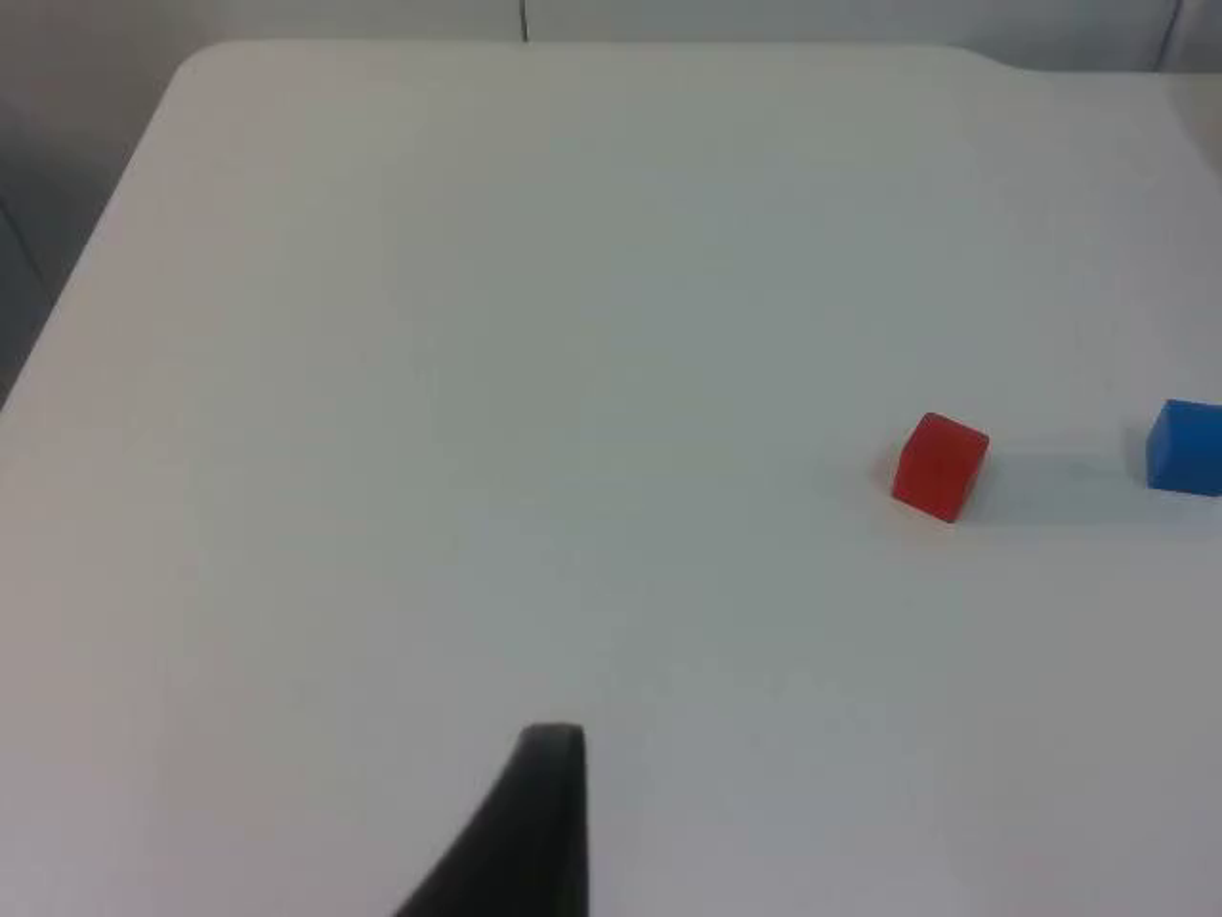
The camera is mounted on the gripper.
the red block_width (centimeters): 3.2
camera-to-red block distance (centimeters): 48.4
